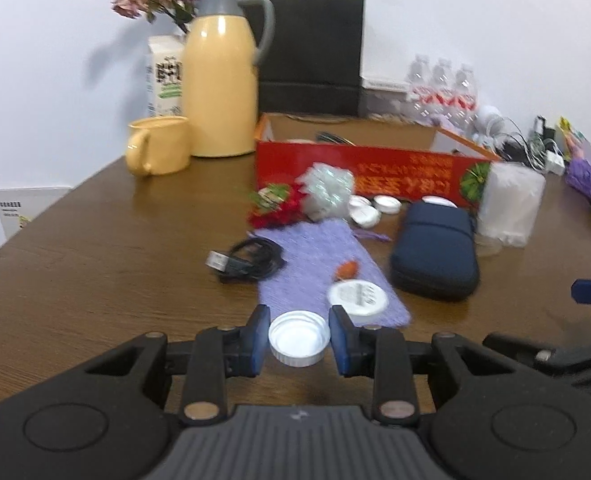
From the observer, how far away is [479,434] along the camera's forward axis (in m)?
0.05

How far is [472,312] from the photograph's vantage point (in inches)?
8.72

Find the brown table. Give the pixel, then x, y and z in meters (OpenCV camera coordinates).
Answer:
[92, 273], at (-0.172, 0.029, 0.246)

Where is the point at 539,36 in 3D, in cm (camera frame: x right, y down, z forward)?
(68.0, -56.4, 61.3)

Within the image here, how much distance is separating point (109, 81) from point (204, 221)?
67.5cm

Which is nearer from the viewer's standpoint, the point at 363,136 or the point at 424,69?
the point at 363,136

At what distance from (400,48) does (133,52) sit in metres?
0.67

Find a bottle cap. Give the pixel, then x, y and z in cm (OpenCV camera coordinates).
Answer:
(299, 344), at (0.2, 4.4, 13.6)

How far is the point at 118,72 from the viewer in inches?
27.66

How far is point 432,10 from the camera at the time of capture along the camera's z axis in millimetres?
623

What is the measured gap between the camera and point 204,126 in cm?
52.0

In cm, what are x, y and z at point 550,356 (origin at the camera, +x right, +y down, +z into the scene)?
(11.0, 5.2, 10.8)

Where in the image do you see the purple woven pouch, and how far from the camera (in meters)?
[325, 264], 0.267 meters

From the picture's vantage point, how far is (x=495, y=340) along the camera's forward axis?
0.15 meters

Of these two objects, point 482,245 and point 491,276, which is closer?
point 491,276

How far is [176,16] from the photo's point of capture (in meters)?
0.54

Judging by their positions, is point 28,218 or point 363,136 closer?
point 363,136

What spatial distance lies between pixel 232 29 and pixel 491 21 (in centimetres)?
66.8

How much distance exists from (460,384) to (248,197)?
35.6cm

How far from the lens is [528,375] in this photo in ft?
0.20
